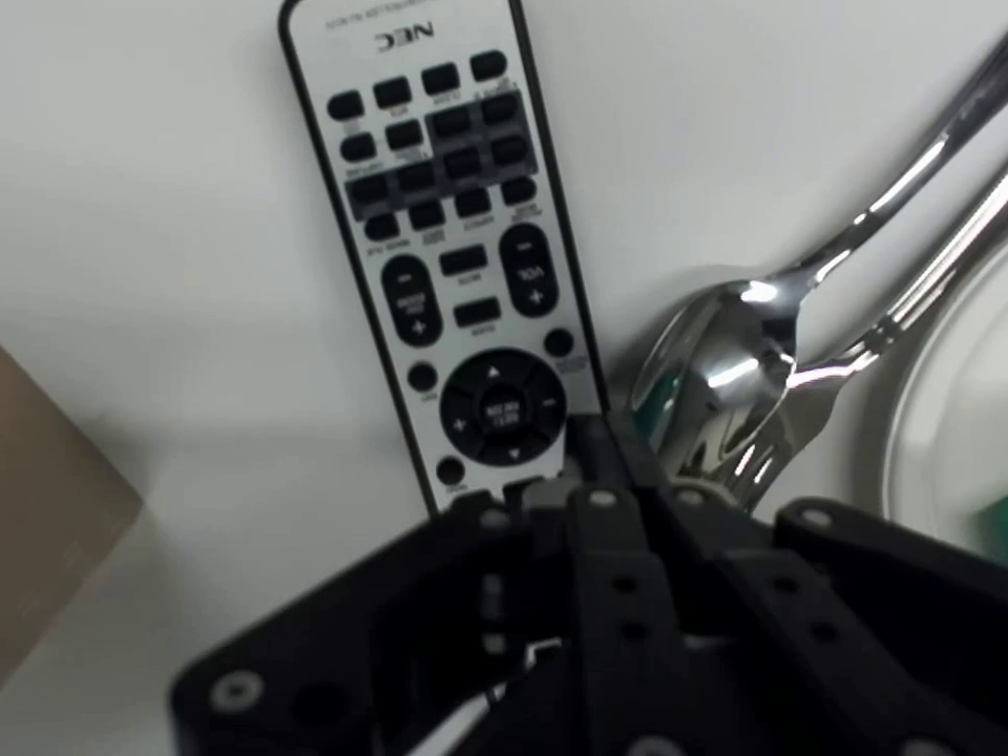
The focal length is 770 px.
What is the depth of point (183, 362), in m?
0.20
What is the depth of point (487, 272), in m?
0.18
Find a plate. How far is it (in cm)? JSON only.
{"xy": [909, 420], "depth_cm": 19.7}
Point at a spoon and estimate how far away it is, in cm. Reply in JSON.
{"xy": [715, 369], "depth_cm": 19.0}
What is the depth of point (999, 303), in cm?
18.8
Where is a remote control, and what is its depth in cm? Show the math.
Pixel: (463, 242)
Opposite edges: (350, 259), (566, 211)
Span in the image = √((566 − 350)² + (259 − 211)²) = 221 px
True span ≈ 5.0 cm
Distance from the camera = focal length × true span / span in the image = 770 × 5.0 / 221 = 17.4 cm
